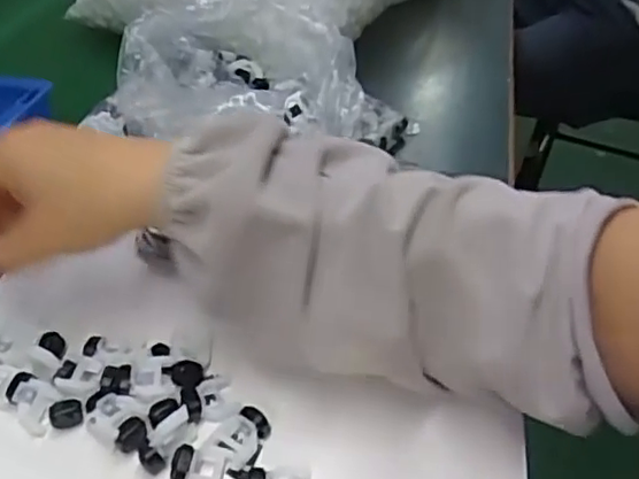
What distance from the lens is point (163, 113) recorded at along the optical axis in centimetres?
45.2

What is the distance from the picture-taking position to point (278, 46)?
1.774ft

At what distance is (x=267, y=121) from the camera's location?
0.337 m

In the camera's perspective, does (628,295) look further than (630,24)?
No

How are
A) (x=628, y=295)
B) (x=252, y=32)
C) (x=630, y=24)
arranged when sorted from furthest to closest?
(x=630, y=24) > (x=252, y=32) > (x=628, y=295)

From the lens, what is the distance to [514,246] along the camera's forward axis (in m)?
0.319

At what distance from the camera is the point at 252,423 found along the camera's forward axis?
1.139ft

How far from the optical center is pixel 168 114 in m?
0.452

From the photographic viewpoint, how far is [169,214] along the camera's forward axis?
1.059 feet

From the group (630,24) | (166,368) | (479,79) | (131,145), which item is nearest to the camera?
(131,145)

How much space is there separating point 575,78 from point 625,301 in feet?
2.796

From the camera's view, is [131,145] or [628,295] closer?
[628,295]

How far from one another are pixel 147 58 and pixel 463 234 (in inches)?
10.55

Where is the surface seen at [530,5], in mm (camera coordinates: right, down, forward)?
(350, -392, 1161)

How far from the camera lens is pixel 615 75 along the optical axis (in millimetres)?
1053

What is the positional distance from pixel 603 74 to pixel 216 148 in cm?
89.6

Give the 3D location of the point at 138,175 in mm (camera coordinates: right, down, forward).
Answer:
(-84, -30, 319)

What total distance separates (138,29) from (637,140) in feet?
4.054

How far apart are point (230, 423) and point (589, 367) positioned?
166mm

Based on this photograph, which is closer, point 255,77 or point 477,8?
point 255,77

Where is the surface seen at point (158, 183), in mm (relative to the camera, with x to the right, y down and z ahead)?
(-75, -26, 319)

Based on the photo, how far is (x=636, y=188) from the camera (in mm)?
1519

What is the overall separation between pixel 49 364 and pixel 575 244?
0.263 meters
